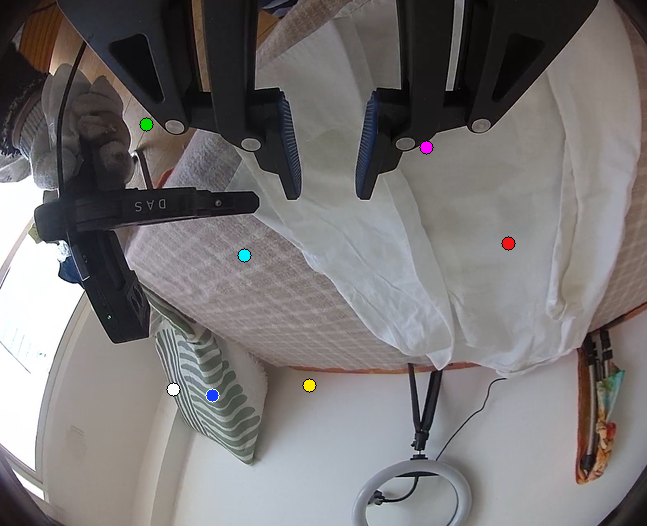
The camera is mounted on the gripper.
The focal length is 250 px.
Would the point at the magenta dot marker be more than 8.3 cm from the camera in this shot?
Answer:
Yes
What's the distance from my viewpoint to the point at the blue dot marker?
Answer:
68.6 cm
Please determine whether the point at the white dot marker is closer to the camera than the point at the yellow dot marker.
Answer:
No
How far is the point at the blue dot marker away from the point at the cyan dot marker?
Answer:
63.9 cm
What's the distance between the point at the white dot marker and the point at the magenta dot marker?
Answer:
130.2 cm
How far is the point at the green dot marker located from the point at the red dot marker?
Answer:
94.5 cm
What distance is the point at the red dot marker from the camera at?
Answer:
18.0 cm
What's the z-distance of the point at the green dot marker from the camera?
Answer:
58.1 cm
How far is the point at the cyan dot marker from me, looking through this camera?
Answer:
30.4 cm
